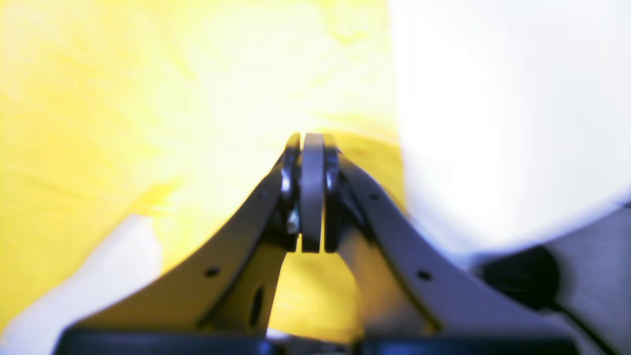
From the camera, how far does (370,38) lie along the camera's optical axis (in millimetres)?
188

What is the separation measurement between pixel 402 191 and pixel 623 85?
5.36 inches

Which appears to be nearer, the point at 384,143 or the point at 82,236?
the point at 384,143

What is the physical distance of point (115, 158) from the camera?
0.24 meters

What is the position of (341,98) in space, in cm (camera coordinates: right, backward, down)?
(1.9, -19.3, -5.6)

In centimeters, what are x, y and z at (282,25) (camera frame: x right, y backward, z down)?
(-2.5, -20.2, -11.3)

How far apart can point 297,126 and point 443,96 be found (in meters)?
0.10

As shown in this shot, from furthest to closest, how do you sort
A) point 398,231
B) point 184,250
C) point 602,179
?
1. point 184,250
2. point 602,179
3. point 398,231

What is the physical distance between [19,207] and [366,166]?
0.36 m

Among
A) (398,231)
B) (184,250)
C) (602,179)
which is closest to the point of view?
(398,231)

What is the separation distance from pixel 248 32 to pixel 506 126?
19.2 cm

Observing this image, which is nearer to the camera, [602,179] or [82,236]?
[602,179]

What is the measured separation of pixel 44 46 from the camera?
0.882 feet

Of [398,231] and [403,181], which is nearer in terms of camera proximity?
[398,231]

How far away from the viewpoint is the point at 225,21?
8.40 inches

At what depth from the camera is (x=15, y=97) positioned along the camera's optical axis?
0.28m

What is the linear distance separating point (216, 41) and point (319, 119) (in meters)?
0.11

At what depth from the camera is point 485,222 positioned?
0.559 ft

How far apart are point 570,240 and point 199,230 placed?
0.26 meters

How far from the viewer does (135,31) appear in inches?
9.43

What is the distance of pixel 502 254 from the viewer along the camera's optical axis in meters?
0.17

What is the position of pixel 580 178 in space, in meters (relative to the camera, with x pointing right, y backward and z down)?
(0.156, -0.157, 0.001)

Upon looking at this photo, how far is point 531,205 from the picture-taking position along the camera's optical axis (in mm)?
164
